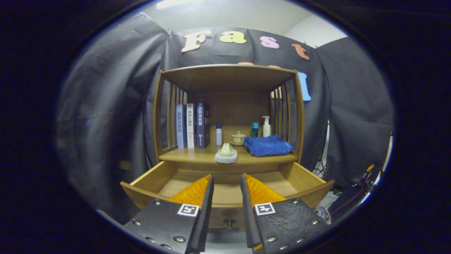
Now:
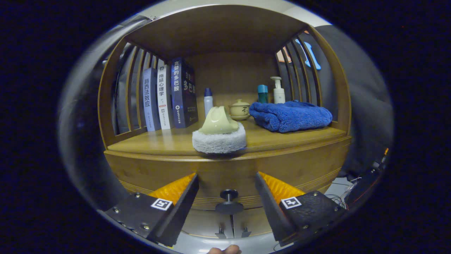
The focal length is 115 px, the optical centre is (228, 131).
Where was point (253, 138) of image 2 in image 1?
[241, 158]
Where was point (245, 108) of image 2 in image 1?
[242, 139]
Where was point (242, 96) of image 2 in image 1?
[241, 127]
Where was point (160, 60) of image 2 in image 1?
[184, 93]
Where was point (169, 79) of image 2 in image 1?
[195, 115]
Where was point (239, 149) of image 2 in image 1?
[233, 162]
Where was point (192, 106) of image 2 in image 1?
[207, 133]
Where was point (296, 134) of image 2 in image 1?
[262, 157]
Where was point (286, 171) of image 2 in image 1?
[253, 174]
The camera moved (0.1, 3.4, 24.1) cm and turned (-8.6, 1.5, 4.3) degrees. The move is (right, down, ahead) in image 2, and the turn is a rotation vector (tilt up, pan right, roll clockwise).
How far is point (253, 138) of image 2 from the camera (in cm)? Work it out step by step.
Same point in image 1: (241, 158)
Lens distortion: too large to triangulate
Depth ≈ 18.3 cm
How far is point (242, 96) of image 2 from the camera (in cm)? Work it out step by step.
Same point in image 1: (241, 127)
Lens distortion: too large to triangulate
Depth ≈ 48.7 cm
